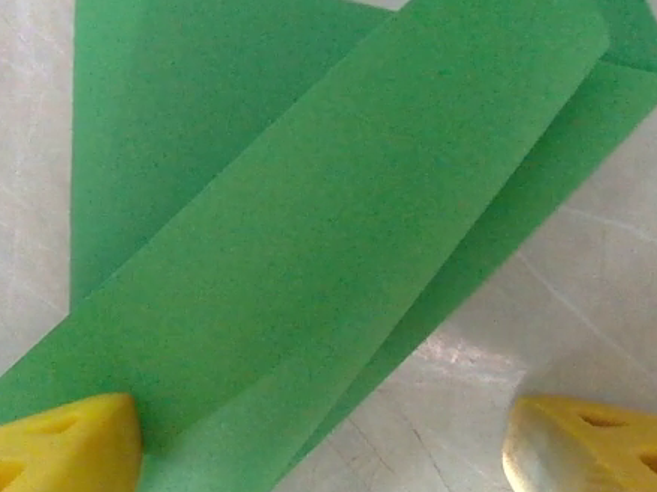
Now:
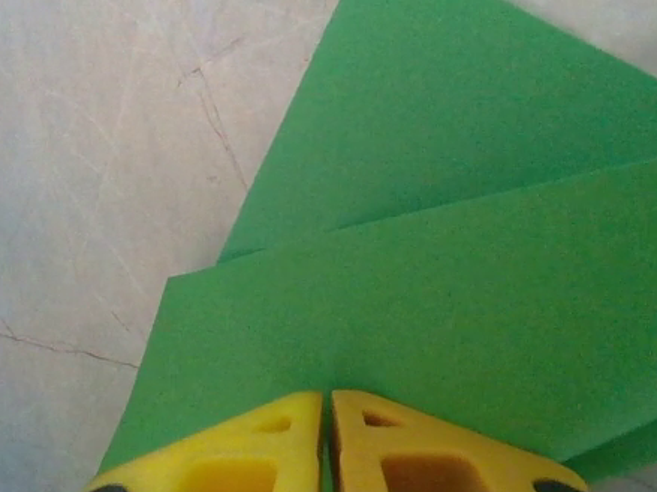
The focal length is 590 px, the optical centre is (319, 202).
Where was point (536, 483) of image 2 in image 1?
on the gripper
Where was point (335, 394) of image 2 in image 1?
moved
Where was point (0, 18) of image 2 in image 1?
out of view
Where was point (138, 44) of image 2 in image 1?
[19, 89]
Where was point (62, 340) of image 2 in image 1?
hidden
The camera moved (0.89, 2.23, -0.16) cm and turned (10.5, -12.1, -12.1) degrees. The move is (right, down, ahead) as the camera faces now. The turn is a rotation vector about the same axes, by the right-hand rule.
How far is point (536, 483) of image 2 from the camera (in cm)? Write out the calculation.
In image 1: it moves with the camera, so can't triangulate
Depth ≈ 6.2 cm
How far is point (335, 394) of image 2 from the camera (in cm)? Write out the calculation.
In image 1: it moved, so can't triangulate
Depth ≈ 8.8 cm
